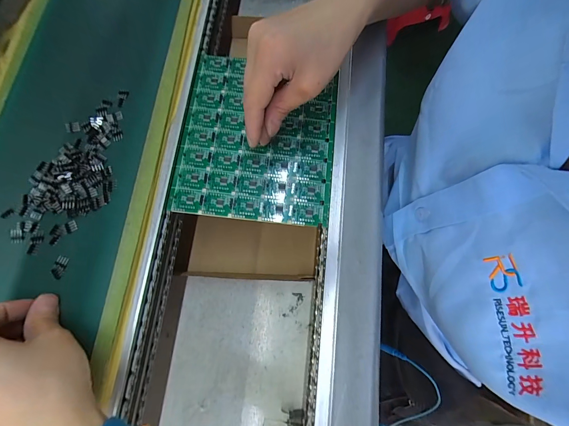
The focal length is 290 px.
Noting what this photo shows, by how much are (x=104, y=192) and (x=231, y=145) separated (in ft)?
0.400

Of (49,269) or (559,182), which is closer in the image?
(559,182)

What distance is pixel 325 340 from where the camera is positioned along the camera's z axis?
0.243 meters

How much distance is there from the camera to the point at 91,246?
259 mm

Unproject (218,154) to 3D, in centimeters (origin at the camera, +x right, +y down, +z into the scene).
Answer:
(-6.4, -5.7, 28.6)

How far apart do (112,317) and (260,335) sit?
0.538ft

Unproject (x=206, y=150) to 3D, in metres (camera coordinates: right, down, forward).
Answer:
(-0.076, -0.061, 0.287)

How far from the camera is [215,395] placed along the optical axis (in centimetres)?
32.4

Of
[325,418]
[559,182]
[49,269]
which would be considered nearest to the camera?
[559,182]

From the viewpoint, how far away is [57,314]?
23.2cm

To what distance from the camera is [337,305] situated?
24.2 cm

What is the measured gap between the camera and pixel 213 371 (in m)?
0.330

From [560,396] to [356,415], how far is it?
126 mm

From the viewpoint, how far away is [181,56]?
1.004 ft

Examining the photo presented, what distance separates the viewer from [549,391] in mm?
151

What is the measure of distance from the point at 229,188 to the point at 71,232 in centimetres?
14.3

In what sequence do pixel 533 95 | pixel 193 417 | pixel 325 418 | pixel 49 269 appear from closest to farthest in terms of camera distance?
1. pixel 533 95
2. pixel 325 418
3. pixel 49 269
4. pixel 193 417

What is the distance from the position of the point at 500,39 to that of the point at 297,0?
0.386 meters

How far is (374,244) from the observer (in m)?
0.259

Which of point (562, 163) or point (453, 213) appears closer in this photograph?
point (562, 163)

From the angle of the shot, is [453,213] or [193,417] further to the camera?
[193,417]

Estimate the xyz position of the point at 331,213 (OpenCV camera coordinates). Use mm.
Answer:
(43, 1, 269)

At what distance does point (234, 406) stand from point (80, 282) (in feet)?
0.680
